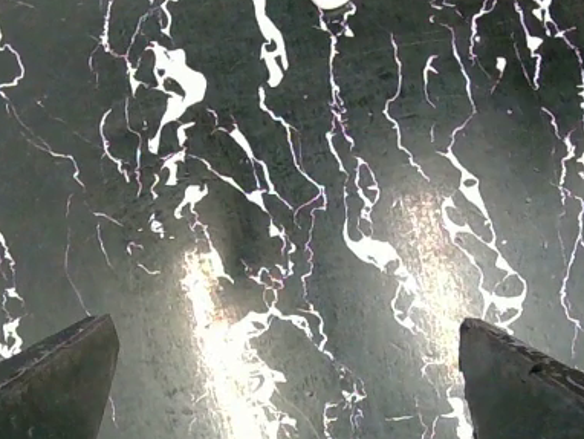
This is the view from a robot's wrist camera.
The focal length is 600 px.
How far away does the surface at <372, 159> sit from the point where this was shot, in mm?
327 millimetres
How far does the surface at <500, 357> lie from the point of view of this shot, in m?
0.118 metres
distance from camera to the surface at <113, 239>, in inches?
12.9 inches
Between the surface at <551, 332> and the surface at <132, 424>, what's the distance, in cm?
24.0 centimetres
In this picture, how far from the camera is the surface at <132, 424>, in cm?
32.8 centimetres
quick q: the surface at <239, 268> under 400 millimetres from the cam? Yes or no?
yes
